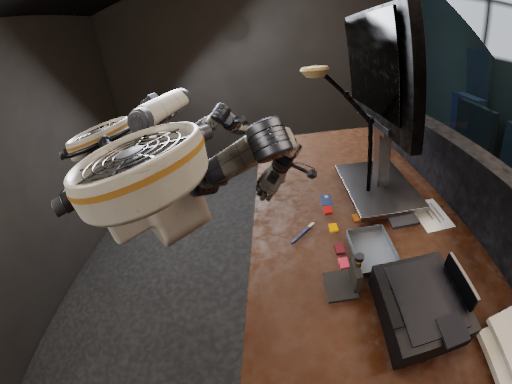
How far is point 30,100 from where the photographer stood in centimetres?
153.7

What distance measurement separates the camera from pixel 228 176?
1.904 ft

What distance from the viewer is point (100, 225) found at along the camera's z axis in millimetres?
344

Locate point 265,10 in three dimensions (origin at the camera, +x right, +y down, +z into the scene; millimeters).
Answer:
(107, -2048, 2321)

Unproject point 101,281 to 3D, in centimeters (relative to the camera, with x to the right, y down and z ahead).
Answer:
(-141.2, 81.8, 189.6)

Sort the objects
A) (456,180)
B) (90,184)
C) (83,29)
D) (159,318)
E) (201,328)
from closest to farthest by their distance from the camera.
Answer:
(90,184) < (456,180) < (201,328) < (159,318) < (83,29)

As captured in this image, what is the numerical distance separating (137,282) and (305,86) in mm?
2730

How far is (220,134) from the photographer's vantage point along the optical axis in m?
3.15

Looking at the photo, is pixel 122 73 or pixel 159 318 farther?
pixel 122 73

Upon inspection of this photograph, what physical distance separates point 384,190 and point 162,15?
9.851 feet

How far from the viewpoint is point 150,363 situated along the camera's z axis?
1219 millimetres

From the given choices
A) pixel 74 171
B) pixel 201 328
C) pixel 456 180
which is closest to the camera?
pixel 74 171

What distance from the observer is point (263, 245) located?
960 millimetres

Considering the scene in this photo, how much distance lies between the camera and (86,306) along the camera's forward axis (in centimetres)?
164.6

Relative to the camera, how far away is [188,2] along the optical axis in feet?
7.44

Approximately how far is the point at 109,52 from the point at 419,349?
3.83 m

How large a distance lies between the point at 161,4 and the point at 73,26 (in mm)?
1116

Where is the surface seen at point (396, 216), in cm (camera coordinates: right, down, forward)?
(57.7, 10.1, 91.8)

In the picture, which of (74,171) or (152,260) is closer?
(74,171)

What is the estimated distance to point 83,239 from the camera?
2182mm

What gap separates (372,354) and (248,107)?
9.431 feet

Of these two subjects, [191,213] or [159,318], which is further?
[159,318]

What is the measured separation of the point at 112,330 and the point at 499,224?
89.64 inches
